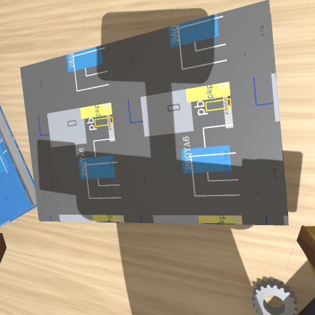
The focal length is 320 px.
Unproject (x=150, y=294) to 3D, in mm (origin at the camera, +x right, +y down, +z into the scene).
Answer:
(-6, 115, 270)

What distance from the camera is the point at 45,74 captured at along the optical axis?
25.6 centimetres

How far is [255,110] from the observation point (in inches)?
7.94

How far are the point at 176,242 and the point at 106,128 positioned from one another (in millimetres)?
106

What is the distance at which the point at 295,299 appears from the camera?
0.23 meters

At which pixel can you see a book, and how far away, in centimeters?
(162, 127), 22.4 centimeters

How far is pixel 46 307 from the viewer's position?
1.028 ft

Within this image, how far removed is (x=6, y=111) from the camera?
310mm

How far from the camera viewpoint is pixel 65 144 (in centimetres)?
25.4

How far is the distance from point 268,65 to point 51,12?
19.7 cm

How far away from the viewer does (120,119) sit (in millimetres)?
235

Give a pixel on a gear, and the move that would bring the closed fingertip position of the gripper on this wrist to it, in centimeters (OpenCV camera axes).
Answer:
(277, 291), offset (8.2, 6.2, 10.9)

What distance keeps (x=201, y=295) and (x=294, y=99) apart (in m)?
0.16

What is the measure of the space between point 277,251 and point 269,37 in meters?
0.14

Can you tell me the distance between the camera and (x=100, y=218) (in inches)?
9.78

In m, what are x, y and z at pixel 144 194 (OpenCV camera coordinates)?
(-0.010, 0.027, 0.233)
